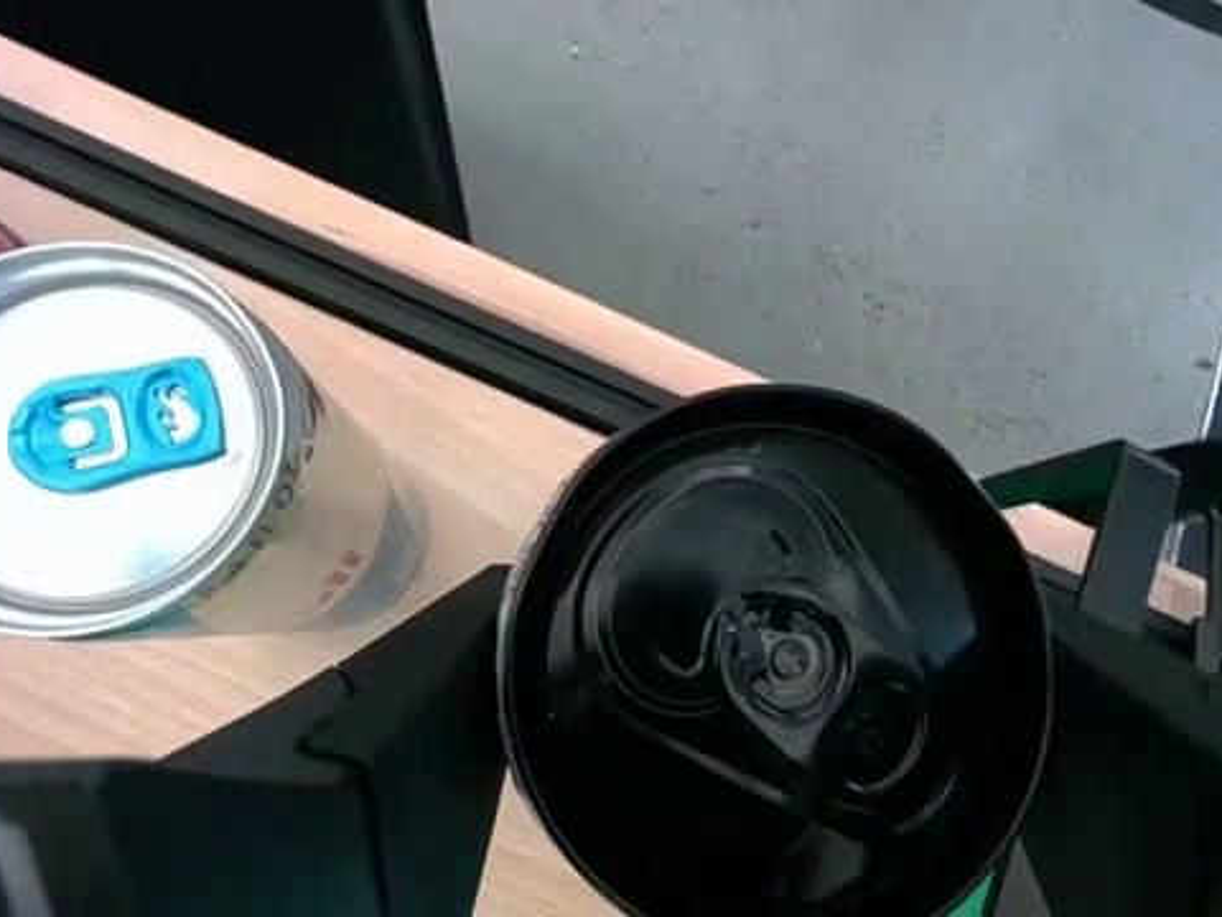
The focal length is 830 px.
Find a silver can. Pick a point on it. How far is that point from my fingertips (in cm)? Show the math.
Where the fingertips would meet: at (745, 603), depth ~ 10.9 cm
Silver can: at (113, 475), depth ~ 10.5 cm
Ahead = object depth - fingertip depth = 10.5 - 10.9 = -0.4 cm
Right of the fingertips ~ -8.1 cm
Down from the fingertips ~ -1.7 cm
Straight-line distance = sqrt(ahead**2 + right**2 + down**2) = sqrt((-0.4)**2 + (-8.1)**2 + (-1.7)**2) = 8.3 cm
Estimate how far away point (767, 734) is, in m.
0.087
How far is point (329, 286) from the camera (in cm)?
25.5
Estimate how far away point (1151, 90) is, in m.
1.395
